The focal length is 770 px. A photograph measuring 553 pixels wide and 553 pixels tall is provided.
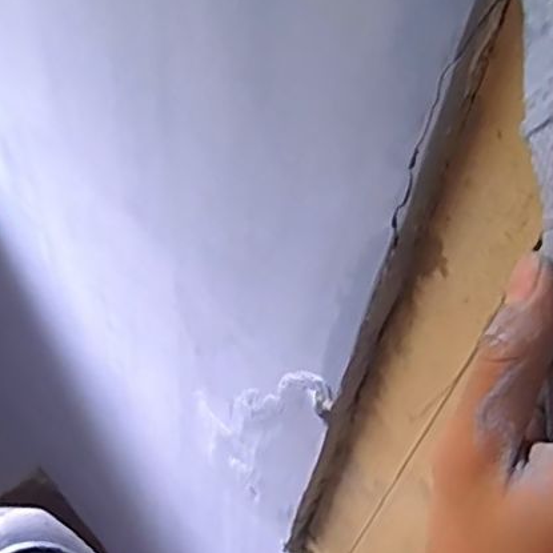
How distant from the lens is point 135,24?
1.493 ft

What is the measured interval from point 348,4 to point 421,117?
55 mm

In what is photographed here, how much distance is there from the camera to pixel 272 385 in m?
0.585

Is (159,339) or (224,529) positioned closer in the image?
(159,339)

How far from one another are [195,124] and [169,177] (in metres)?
0.078

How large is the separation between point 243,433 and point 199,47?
38.1 cm

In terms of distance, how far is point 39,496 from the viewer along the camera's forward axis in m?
2.117

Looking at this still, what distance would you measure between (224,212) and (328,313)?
0.323 ft

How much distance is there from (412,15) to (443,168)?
3.11 inches

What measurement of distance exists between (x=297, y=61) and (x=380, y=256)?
4.04 inches

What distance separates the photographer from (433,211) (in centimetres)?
37.0

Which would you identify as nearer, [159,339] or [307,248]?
[307,248]

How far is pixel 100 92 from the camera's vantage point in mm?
552

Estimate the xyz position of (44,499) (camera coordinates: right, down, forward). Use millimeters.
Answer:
(-654, 627, 2144)

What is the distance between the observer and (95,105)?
0.574 meters

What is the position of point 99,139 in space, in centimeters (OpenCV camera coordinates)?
(-14.0, -10.8, 60.1)

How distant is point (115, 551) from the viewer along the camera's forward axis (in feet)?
6.551

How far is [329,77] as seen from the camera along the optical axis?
13.65 inches

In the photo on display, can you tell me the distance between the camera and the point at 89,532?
2050 millimetres

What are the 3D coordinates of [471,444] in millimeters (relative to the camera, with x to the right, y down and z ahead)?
(55, 48, 217)

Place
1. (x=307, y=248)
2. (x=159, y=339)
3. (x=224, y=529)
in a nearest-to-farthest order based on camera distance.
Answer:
1. (x=307, y=248)
2. (x=159, y=339)
3. (x=224, y=529)

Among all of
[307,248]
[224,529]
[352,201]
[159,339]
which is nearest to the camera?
[352,201]
